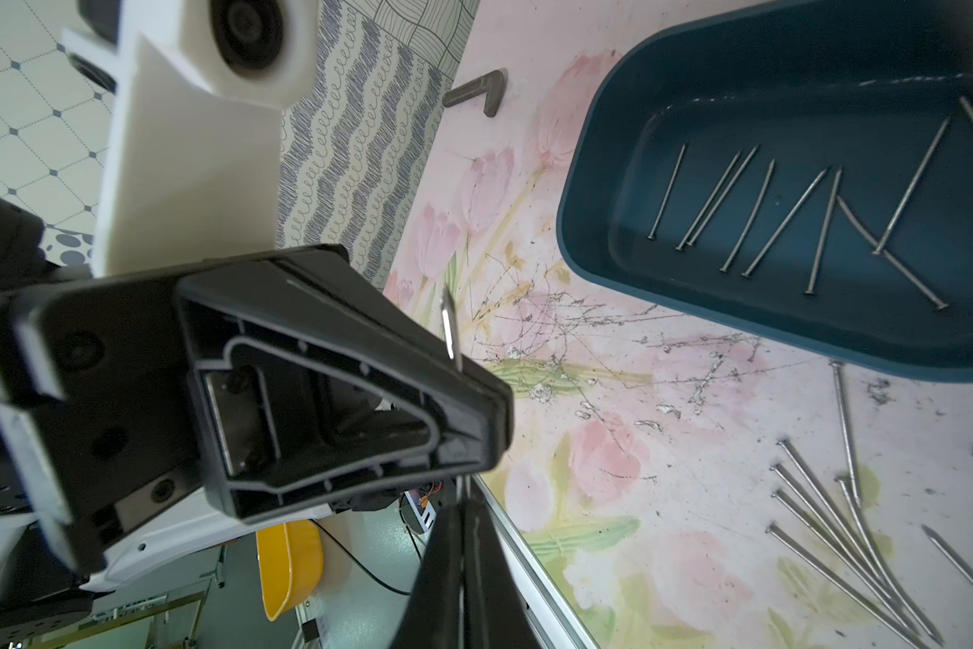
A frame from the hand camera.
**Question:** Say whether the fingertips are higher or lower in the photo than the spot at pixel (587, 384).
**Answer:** Lower.

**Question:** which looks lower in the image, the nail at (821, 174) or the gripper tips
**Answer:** The gripper tips.

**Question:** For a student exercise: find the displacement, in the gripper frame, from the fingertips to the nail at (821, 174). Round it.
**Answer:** 9 inches to the right, 2 inches up, 7 inches forward.

